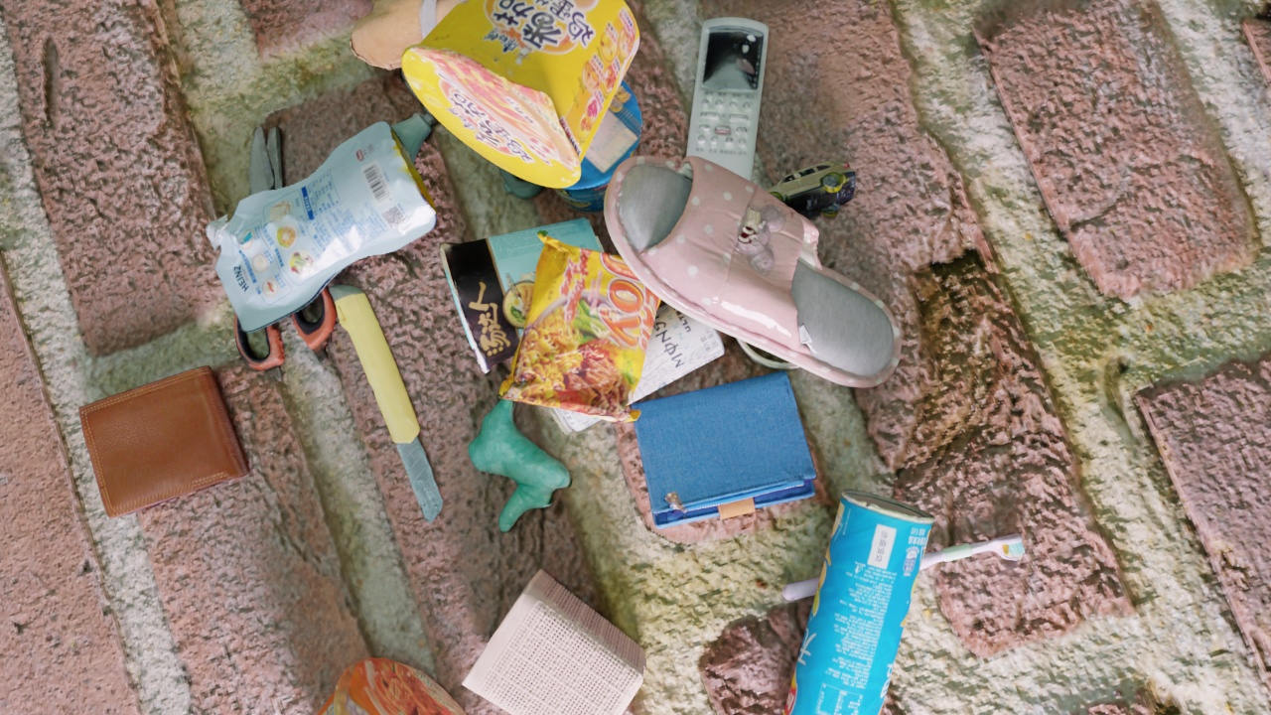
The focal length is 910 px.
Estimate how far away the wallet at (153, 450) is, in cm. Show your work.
Opposite edges: (92, 465), (231, 419)
Real span: about 12.5 cm
Span in the image = sqrt((231 - 92)^2 + (465 - 419)^2) = 146 px
Distance from the camera = focal length * real span / span in the image = 910 * 12.5 / 146 = 77.9 cm
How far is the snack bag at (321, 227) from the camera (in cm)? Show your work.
Opposite edges: (222, 286), (419, 173)
Real span: about 18.9 cm
Span in the image = sqrt((419 - 222)^2 + (286 - 173)^2) = 227 px
Distance from the camera = focal length * real span / span in the image = 910 * 18.9 / 227 = 75.8 cm
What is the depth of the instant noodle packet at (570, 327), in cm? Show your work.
Opposite edges: (603, 252), (565, 409)
Real span: about 12.0 cm
Span in the image = sqrt((603 - 565)^2 + (409 - 252)^2) = 162 px
Distance from the camera = focal length * real span / span in the image = 910 * 12.0 / 162 = 67.4 cm
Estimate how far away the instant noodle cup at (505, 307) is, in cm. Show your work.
Opposite edges: (452, 297), (603, 249)
Real span: about 12.6 cm
Span in the image = sqrt((603 - 452)^2 + (297 - 249)^2) = 158 px
Distance from the camera = focal length * real span / span in the image = 910 * 12.6 / 158 = 72.6 cm
